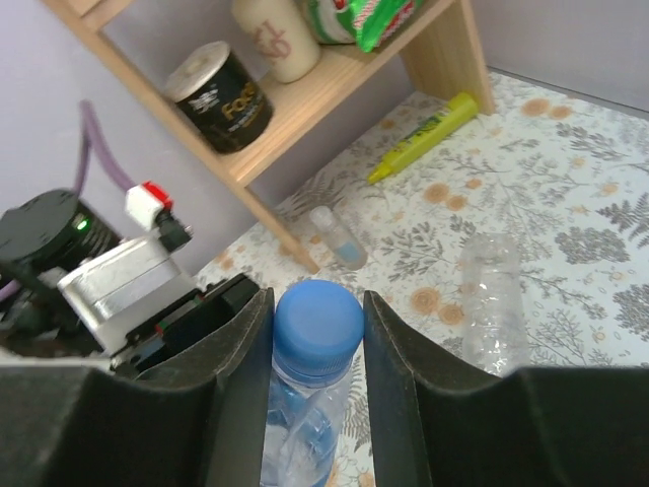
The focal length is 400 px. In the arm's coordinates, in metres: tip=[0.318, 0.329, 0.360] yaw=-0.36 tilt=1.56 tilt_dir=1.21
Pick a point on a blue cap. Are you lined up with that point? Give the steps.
Blue cap: pixel (318, 315)
Going straight down, the gripper lands at: (321, 299)
Error right in the image ~ 0.004 m
Error up in the image ~ -0.013 m
Image right, in the arm's axes = (cos(yaw), sin(yaw)) = (cos(-0.36), sin(-0.36)) = (0.936, -0.352)
Image up, in the arm's axes = (-sin(yaw), cos(yaw)) = (0.352, 0.936)
Move = error right * image right + error up * image up = 0.004 * (0.936, -0.352) + (-0.013) * (0.352, 0.936) = (-0.001, -0.014) m
Goal = tip + move = (0.318, 0.329) + (-0.001, -0.014) = (0.317, 0.315) m
Distance to move = sqrt((-0.001)**2 + (-0.014)**2) = 0.014 m
Lined up (within 0.02 m)? 0.014 < 0.02, so yes
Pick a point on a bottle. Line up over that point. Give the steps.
Bottle: pixel (494, 344)
Going straight down, the gripper lands at: (321, 299)
Error right in the image ~ 0.035 m
Error up in the image ~ 0.099 m, ignoring height (the point only appears below the landing spot because of the viewpoint)
Image right, in the arm's axes = (cos(yaw), sin(yaw)) = (cos(-0.36), sin(-0.36)) = (0.936, -0.352)
Image up, in the arm's axes = (-sin(yaw), cos(yaw)) = (0.352, 0.936)
Move = error right * image right + error up * image up = 0.035 * (0.936, -0.352) + 0.099 * (0.352, 0.936) = (0.068, 0.080) m
Goal = tip + move = (0.318, 0.329) + (0.068, 0.080) = (0.386, 0.409) m
Distance to move = sqrt(0.068**2 + 0.080**2) = 0.105 m
Lined up already (within 0.02 m)? 0.105 >= 0.02, so no
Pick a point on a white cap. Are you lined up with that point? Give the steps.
White cap: pixel (320, 215)
Going straight down, the gripper lands at: (321, 299)
Error right in the image ~ -0.126 m
Error up in the image ~ 0.292 m
Image right, in the arm's axes = (cos(yaw), sin(yaw)) = (cos(-0.36), sin(-0.36)) = (0.936, -0.352)
Image up, in the arm's axes = (-sin(yaw), cos(yaw)) = (0.352, 0.936)
Move = error right * image right + error up * image up = -0.126 * (0.936, -0.352) + 0.292 * (0.352, 0.936) = (-0.015, 0.318) m
Goal = tip + move = (0.318, 0.329) + (-0.015, 0.318) = (0.303, 0.647) m
Distance to move = sqrt((-0.015)**2 + 0.318**2) = 0.318 m
Lined up (within 0.02 m)? 0.318 >= 0.02, so no
